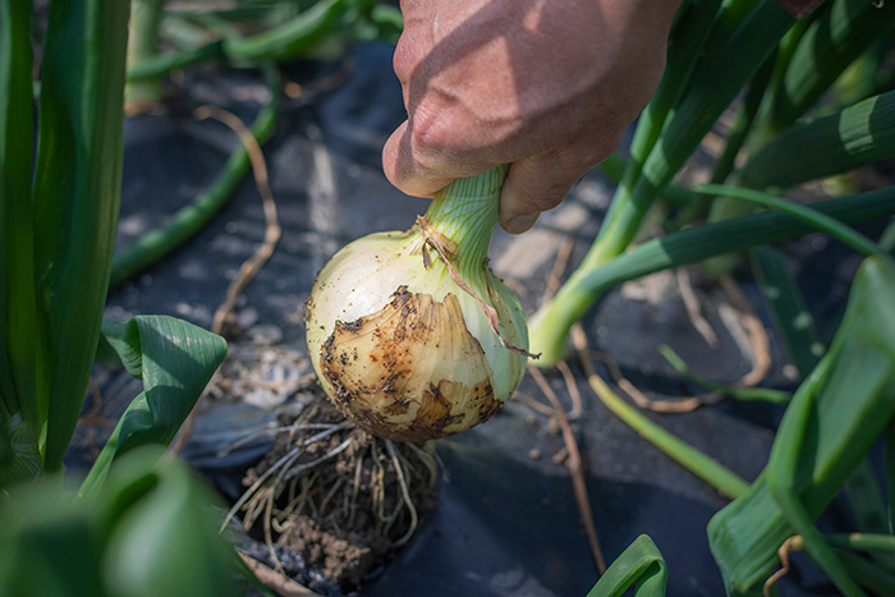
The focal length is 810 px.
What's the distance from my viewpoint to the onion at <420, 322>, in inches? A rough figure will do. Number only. 12
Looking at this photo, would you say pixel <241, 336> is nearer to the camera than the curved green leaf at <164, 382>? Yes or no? no
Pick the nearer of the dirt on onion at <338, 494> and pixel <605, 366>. dirt on onion at <338, 494>
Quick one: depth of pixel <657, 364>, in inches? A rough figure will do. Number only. 21
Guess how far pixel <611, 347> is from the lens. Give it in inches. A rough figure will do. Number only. 21
